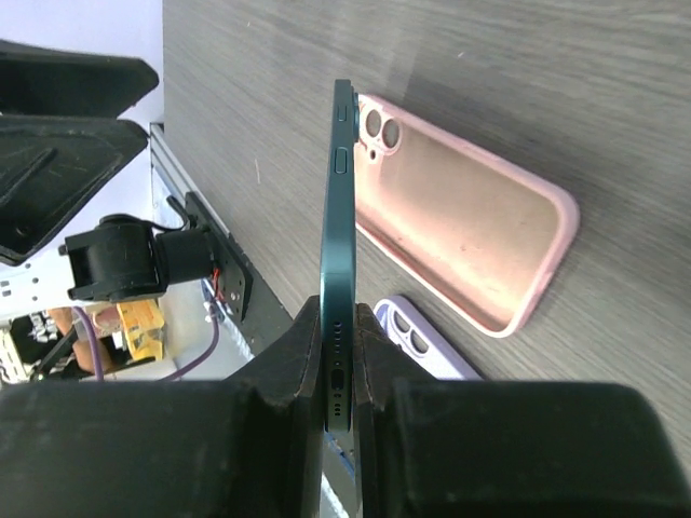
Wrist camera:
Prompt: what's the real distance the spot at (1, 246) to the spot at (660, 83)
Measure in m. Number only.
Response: 0.26

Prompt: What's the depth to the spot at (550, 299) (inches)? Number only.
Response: 7

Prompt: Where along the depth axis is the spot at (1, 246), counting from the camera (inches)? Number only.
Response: 7

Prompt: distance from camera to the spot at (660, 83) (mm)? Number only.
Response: 139

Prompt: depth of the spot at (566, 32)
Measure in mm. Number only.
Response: 159

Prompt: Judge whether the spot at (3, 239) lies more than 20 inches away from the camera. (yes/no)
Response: No

